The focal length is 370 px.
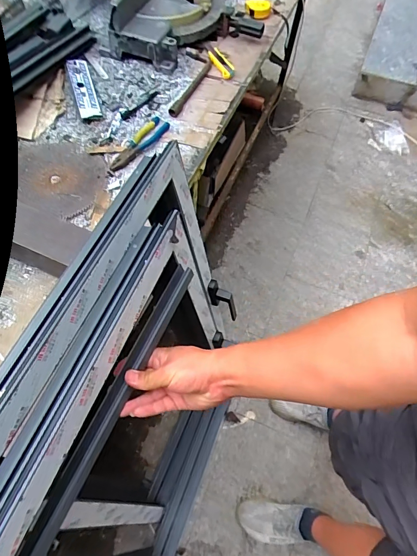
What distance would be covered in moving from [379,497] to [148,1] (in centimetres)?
134.4

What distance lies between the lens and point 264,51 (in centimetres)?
111.0

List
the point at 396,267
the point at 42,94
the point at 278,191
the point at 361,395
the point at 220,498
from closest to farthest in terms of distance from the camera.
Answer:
1. the point at 361,395
2. the point at 42,94
3. the point at 220,498
4. the point at 396,267
5. the point at 278,191

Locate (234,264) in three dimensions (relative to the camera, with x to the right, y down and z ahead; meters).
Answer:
(0.109, -0.056, 1.562)

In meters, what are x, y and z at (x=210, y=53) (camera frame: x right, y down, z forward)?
(0.006, -0.652, 1.077)

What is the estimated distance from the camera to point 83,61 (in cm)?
104.5

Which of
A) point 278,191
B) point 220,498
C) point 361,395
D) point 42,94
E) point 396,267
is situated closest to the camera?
point 361,395

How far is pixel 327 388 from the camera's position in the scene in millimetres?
382

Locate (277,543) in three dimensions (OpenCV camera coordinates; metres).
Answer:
(0.197, 0.757, 1.059)

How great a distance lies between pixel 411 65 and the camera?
215.7cm

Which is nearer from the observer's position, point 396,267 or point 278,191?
point 396,267

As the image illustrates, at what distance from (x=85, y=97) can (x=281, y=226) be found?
99.1cm

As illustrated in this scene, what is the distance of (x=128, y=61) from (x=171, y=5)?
227mm

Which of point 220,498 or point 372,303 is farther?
point 220,498

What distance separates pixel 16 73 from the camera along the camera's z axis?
101.6 centimetres

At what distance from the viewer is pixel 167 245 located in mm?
542

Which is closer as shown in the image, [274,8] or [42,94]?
[42,94]

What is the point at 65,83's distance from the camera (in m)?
1.022

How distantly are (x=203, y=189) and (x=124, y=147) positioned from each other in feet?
2.038

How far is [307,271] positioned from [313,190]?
18.44 inches

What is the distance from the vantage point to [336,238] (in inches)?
64.76

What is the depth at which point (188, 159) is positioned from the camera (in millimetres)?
878

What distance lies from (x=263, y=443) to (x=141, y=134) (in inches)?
39.97
